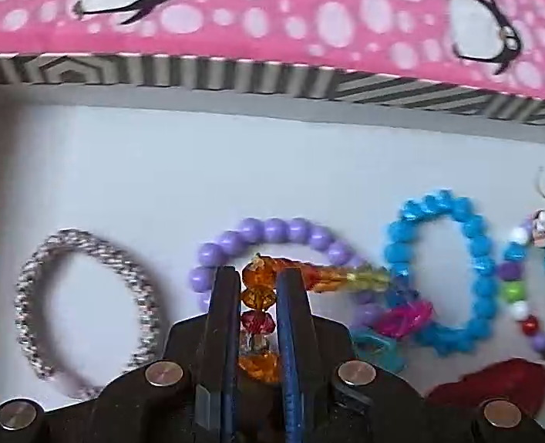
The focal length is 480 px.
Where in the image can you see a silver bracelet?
(84, 311)

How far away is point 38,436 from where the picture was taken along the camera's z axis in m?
0.063

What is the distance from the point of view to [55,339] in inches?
6.21

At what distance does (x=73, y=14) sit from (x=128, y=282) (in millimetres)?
130

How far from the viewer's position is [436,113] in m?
0.198

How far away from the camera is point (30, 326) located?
0.512ft

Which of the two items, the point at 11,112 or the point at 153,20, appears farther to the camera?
the point at 153,20

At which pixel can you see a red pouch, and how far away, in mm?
(492, 388), 164 mm

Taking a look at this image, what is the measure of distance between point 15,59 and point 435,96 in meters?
0.168

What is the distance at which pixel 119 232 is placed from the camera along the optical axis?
174 millimetres

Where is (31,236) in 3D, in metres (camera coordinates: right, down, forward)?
(-0.092, 0.007, 0.167)

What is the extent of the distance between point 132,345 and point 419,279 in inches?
4.54

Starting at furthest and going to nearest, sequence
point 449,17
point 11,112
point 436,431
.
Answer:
point 449,17, point 11,112, point 436,431

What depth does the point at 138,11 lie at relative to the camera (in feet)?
0.662

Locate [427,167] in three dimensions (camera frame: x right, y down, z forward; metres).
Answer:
(0.070, -0.023, 0.205)

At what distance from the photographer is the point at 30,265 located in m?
0.161

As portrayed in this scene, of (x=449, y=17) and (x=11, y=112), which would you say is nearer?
(x=11, y=112)

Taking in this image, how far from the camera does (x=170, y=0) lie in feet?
0.673

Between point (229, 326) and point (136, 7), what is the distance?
17.0 centimetres
